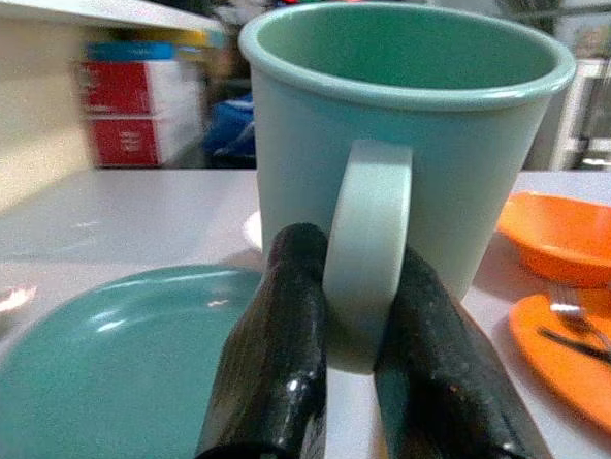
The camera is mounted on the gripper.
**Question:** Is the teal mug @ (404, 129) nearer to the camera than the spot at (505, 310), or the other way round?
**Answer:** the teal mug @ (404, 129)

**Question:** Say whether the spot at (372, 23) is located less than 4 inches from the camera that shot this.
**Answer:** no

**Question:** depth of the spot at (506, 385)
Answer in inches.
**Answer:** roughly 2.3 inches

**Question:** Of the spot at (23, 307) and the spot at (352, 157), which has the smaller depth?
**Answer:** the spot at (352, 157)

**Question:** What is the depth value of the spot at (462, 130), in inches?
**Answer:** roughly 3.1 inches

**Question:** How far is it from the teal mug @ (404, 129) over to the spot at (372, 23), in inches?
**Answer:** roughly 2.9 inches

